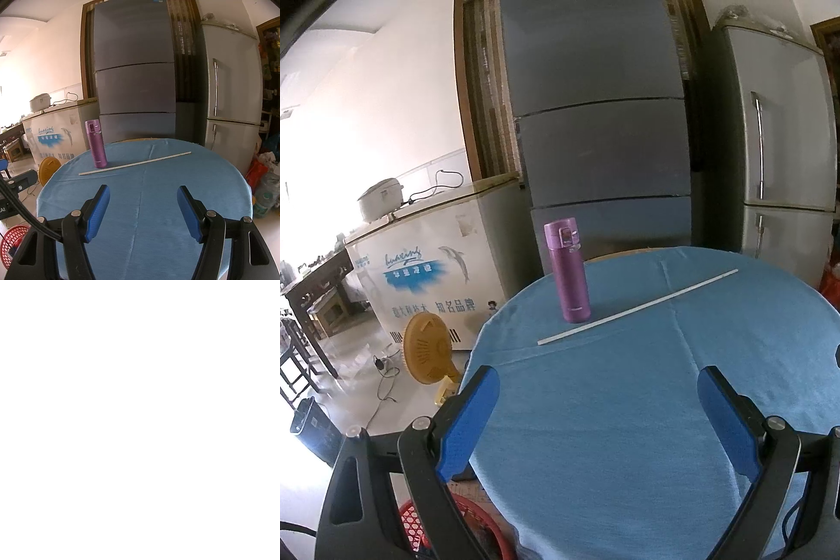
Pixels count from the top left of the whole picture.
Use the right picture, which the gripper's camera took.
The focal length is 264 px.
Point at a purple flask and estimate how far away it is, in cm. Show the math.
Position in the image: (567, 271)
Edge pixels: (553, 274), (584, 268)
Apparent size = sqrt((584 - 553)**2 + (274 - 268)**2) = 32 px
True size ~ 6.0 cm
Distance from the camera = focal length * true size / apparent size = 264 * 6.0 / 32 = 49.5 cm
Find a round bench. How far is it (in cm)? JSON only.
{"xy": [747, 345], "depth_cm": 43.1}
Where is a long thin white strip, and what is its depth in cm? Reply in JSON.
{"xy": [638, 308], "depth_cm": 57.6}
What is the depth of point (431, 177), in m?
1.397
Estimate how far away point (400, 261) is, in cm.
103.6
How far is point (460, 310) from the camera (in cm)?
116.6
